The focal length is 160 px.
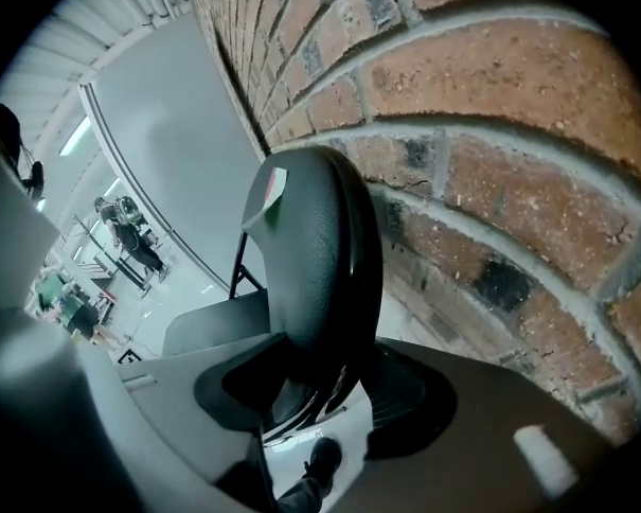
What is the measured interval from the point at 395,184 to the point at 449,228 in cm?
5.9

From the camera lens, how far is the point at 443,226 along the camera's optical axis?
102 millimetres

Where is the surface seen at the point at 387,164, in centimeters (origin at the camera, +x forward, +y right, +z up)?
(12.3, 5.8, 8.1)

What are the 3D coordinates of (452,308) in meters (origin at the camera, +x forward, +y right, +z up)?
(0.129, 0.132, -0.053)

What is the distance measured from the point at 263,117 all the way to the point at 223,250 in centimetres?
60.5

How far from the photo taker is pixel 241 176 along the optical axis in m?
0.587

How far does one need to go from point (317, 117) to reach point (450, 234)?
0.676 ft

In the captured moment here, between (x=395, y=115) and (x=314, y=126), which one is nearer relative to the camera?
(x=395, y=115)

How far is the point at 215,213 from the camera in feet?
2.031

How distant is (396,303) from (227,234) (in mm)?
742

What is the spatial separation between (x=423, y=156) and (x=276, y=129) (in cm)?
43.2

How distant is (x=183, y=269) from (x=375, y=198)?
258.8cm

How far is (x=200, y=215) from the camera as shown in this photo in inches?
23.33

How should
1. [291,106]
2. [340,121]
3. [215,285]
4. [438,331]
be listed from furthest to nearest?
[215,285], [291,106], [438,331], [340,121]

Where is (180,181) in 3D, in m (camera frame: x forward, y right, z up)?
(0.485, -0.560, 0.296)

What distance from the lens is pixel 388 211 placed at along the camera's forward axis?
0.158 m

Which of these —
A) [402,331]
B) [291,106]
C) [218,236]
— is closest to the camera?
[291,106]

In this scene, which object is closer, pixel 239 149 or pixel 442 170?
pixel 442 170

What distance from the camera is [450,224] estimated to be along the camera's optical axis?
0.095m

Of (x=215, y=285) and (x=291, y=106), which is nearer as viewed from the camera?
(x=291, y=106)

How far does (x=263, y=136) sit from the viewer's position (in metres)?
0.559

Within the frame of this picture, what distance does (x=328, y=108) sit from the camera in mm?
140

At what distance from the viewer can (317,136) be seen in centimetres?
20.1
